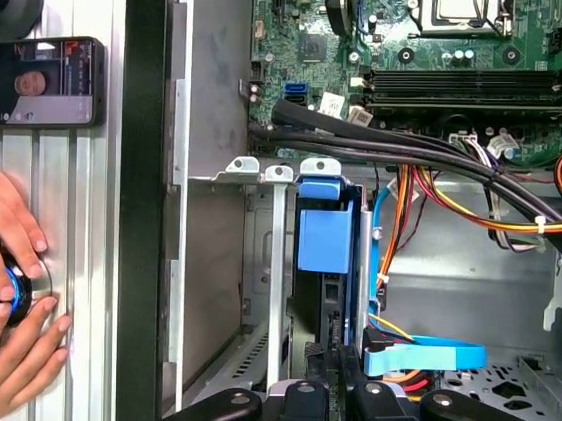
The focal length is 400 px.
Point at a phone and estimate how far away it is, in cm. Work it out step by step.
Pixel: (44, 81)
Opposite edges: (46, 39), (46, 127)
Size in the image = 127 - 39 = 88 px
Real size: about 7.8 cm
Depth = focal length * real size / size in the image = 400 * 7.8 / 88 = 35.5 cm
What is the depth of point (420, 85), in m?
0.288
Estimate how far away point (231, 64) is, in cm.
27.9
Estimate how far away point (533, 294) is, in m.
0.301
